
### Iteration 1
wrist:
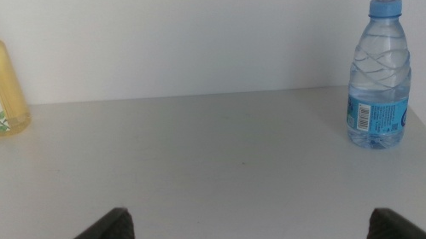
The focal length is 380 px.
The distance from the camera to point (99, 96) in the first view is 26.4 in.

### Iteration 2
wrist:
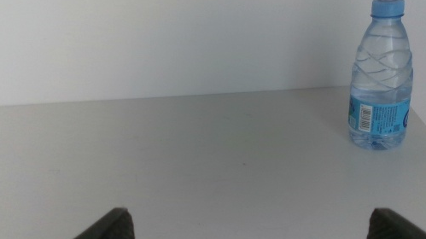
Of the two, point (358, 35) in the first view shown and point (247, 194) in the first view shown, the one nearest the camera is point (247, 194) in the first view shown.
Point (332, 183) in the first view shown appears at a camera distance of 15.7 in.
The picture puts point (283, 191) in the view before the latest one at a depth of 15.5 in.
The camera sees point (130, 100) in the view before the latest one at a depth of 26.4 in.
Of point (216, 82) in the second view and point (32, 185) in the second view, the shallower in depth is point (32, 185) in the second view.
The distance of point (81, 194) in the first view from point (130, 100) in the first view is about 10.6 in.
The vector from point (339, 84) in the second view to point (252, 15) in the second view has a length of 7.3 in.
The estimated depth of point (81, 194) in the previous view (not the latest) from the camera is 16.9 in.
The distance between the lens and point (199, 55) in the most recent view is 24.4 in.
